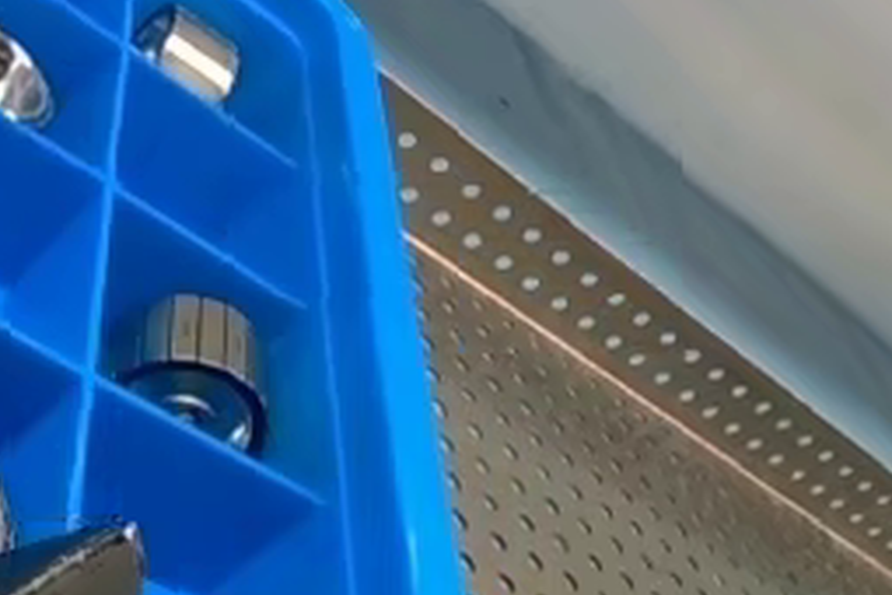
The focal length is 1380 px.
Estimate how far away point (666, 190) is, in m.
0.757
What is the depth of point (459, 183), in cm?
48.5
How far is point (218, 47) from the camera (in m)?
0.337
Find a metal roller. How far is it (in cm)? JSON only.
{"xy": [190, 362], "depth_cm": 25.3}
